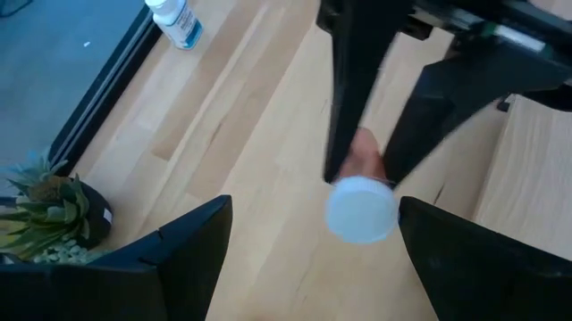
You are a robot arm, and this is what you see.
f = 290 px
If a visual-servo error is the white cap @ <362, 215>'s pixel position minus the white bottle @ <175, 19>'s, does the x part of that error point right or left?
=> Right.
Suppose another picture is butted against this photo's right edge. Is the white bottle @ <175, 19> nearer that shared border than the opposite edge?
=> No.
Suppose a cable pulls the white bottle @ <175, 19> and the white cap @ <362, 215> toward the lens at the same speed. Does the white cap @ <362, 215> arrive first?
=> Yes.
If the white cap @ <362, 215> were picked up and set down right beside the white bottle @ <175, 19>, would it have moved mostly away from the camera or toward the camera?
=> Away from the camera.
Turn the image a quarter turn counterclockwise. Which of the white bottle @ <175, 19> or the white cap @ <362, 215> would then be further left?
=> The white bottle.
